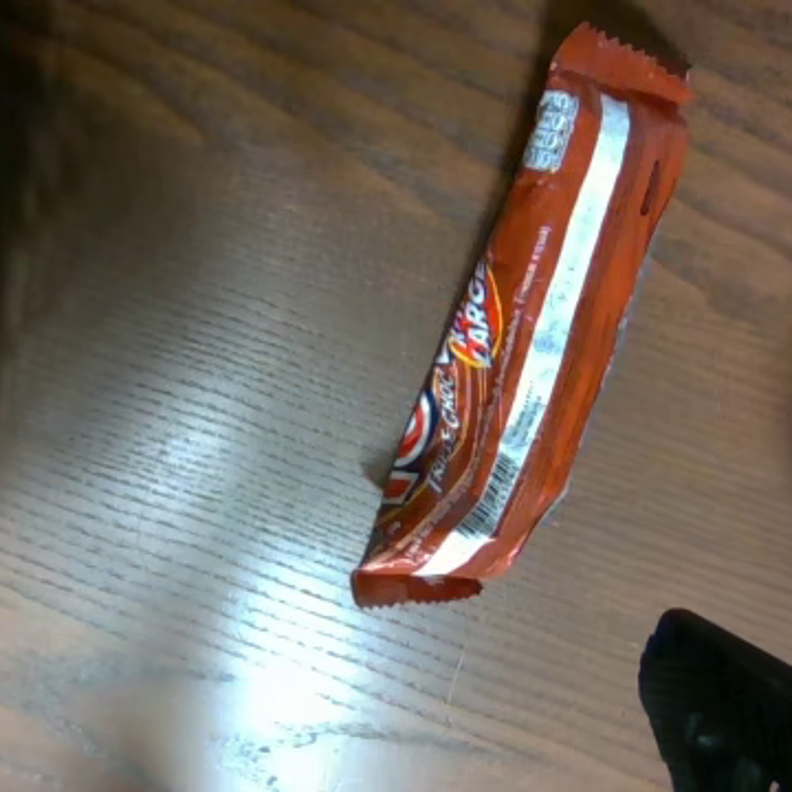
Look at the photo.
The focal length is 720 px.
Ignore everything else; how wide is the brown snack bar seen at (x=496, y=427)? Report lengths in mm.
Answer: approx. 44 millimeters
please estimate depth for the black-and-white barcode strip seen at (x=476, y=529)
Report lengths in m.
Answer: approx. 0.209 meters
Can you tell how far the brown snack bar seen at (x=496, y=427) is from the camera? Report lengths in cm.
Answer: approx. 20.4 centimeters
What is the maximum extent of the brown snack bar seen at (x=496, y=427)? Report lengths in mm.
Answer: approx. 165 millimeters
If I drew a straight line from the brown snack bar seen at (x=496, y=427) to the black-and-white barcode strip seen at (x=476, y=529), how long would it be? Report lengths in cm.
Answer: approx. 3.0 centimeters
